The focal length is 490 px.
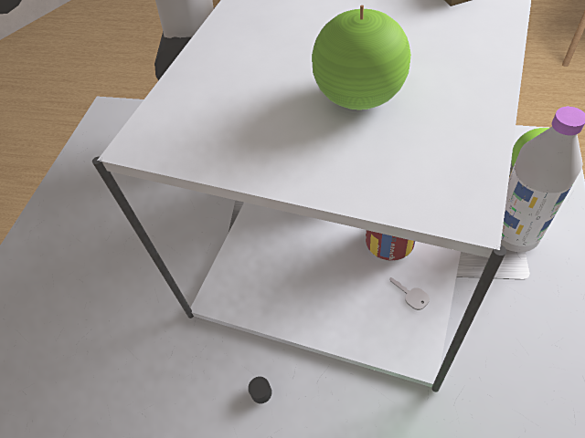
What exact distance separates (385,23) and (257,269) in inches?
15.08

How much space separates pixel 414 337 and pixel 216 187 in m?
0.334

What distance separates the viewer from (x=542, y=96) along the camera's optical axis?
2060mm

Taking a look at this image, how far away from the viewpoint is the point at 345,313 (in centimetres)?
60.6

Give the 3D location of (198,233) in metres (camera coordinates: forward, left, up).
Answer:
(0.717, 0.137, -0.021)

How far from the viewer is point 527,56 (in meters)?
2.225

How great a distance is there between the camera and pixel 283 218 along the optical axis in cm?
70.2

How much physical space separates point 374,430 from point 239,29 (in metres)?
0.451

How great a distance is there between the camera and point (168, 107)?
433 millimetres

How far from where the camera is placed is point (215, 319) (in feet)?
2.032

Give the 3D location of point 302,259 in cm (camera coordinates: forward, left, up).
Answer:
(65.8, -1.3, -5.5)

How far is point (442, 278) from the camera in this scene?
62.1 cm

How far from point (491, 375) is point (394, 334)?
0.387 feet

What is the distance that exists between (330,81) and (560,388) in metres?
0.438

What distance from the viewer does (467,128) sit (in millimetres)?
385

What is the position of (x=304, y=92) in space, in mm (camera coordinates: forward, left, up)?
(428, -11, 111)

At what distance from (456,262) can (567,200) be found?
0.207m

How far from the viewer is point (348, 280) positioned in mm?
632
